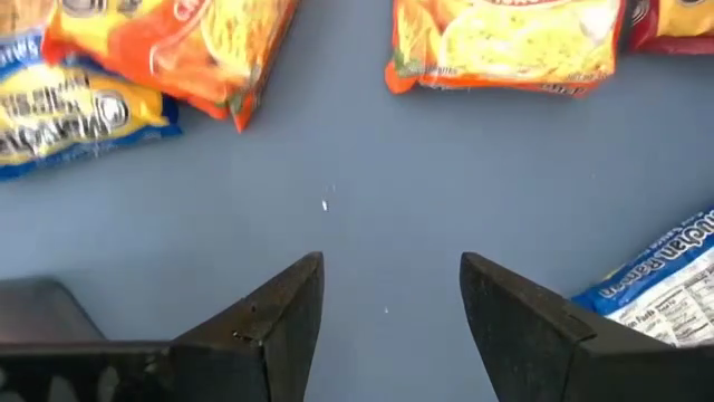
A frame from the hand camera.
Question: How far should I advance the hand so its fingertips are level with the blue-and-white packet at (x=661, y=287)?
Answer: The blue-and-white packet at (x=661, y=287): 3.1 in.

Question: Left/right offset of the orange packets at (x=499, y=40) with respect to the end effector?
Answer: Approximately 2.6 in to the right.

Question: For alignment with the blue-and-white packet at (x=661, y=287), how should the TCP move sideways and vertically in the tool frame?
Answer: Needs 6.3 in to the right and 2.3 in down to point at the blue-and-white packet at (x=661, y=287).

Question: up or down, gripper frame, gripper line to the orange packets at (x=499, y=40), how far
Answer: A correction of 2.9 in up.

Question: Estimate the camera's range to the orange packets at (x=499, y=40).
Answer: Its depth is about 7.9 in.

